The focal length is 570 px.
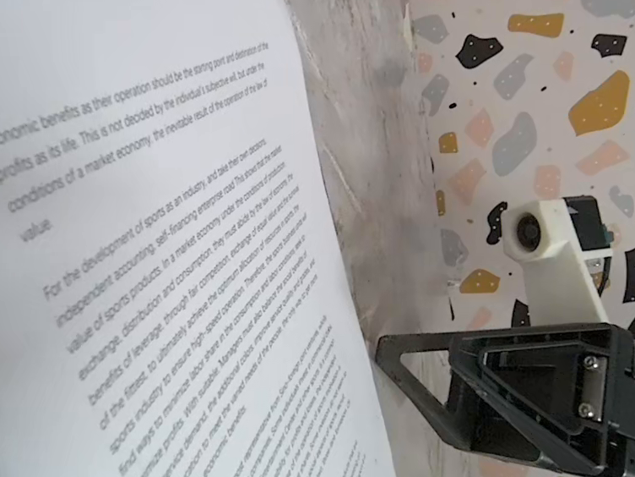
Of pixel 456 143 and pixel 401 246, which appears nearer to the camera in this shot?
pixel 401 246

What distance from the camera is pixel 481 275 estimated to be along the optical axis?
2.105ft

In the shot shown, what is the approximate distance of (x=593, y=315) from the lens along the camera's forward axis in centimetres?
33.6

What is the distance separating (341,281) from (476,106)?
398 millimetres

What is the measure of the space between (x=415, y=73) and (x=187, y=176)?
0.41 m

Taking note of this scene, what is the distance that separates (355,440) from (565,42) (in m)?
0.47

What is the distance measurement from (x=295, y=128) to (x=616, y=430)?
198 millimetres

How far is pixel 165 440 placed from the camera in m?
0.15

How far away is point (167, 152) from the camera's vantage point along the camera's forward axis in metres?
0.17

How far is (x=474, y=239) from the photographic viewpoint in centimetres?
64.0

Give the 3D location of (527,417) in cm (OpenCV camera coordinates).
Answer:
(9.5, 7.8, 27.3)

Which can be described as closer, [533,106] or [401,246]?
[401,246]

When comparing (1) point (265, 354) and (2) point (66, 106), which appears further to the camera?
(1) point (265, 354)

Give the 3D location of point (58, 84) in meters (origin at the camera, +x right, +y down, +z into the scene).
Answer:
(-0.062, -0.034, 0.127)

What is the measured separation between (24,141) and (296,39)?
189mm

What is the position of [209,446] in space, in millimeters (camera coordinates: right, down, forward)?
(-33, 59, 168)

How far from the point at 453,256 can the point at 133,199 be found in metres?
0.54

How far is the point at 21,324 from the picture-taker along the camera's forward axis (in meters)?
0.11

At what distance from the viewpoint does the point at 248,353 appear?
0.647ft

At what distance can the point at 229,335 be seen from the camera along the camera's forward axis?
0.612ft

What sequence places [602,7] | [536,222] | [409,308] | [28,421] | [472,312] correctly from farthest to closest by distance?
[472,312]
[602,7]
[409,308]
[536,222]
[28,421]

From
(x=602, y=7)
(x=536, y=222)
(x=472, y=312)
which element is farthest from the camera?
(x=472, y=312)

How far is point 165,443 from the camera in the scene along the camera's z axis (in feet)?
0.49
